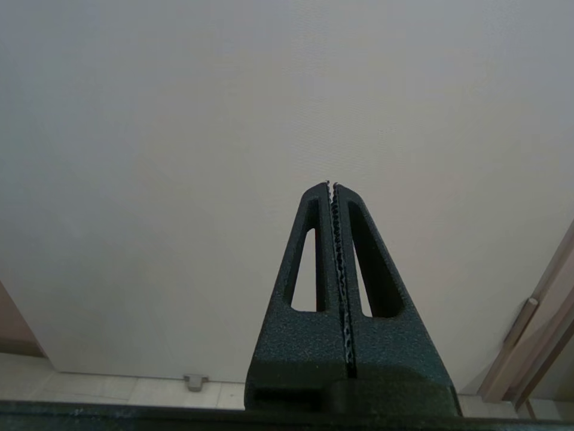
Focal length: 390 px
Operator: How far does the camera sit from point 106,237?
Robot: That's 52.6 centimetres.
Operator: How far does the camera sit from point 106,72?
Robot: That's 36.5 centimetres.
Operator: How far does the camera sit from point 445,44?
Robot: That's 32.2 centimetres.
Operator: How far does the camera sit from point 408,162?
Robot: That's 40.4 centimetres.
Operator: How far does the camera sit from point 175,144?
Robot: That's 41.3 centimetres.
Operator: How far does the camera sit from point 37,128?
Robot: That's 41.5 centimetres.
